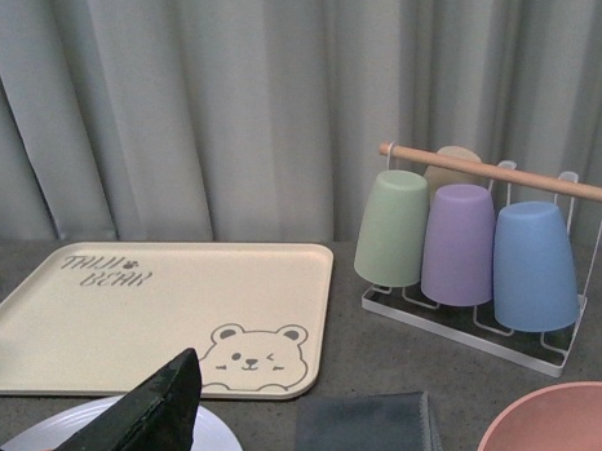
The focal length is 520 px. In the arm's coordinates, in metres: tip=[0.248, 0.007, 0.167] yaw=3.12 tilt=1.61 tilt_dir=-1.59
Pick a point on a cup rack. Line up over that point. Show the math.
Cup rack: at (499, 172)
Going straight down, the gripper lands: below the picture
Gap right in the picture ≈ 0.127 m
Gap up in the picture ≈ 0.413 m
Picture right, in the arm's axes = (cos(yaw), sin(yaw)) = (cos(3.12), sin(3.12)) = (-1.000, 0.022)
Picture up, in the arm's axes = (-sin(yaw), cos(yaw)) = (-0.022, -1.000)
Move = gap right * picture right + gap up * picture up = 0.127 * (-1.000, 0.022) + 0.413 * (-0.022, -1.000) = (-0.136, -0.410) m
New position = tip + move = (0.248, 0.007) + (-0.136, -0.410) = (0.112, -0.403) m
Distance to move = sqrt((-0.136)^2 + (-0.410)^2) = 0.432 m
Lined up to begin with (within 0.02 m)? 0.432 >= 0.02, so no
